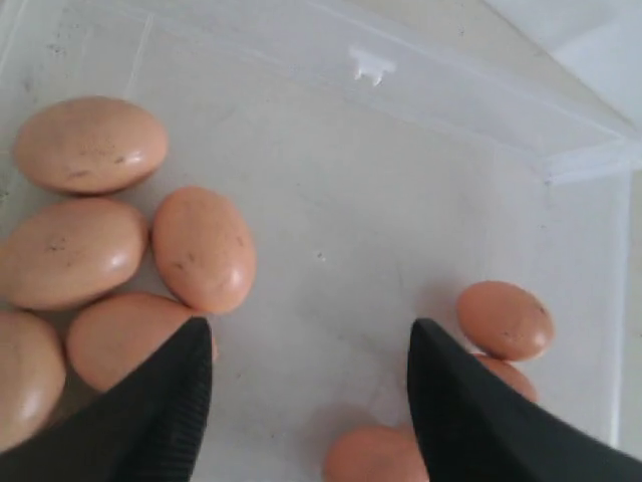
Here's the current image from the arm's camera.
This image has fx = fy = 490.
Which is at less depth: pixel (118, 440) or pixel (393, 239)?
pixel (118, 440)
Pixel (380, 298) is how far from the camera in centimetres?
~28.4 cm
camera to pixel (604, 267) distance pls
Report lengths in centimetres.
~35.9 cm
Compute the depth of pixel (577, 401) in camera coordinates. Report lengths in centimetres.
~32.8 cm
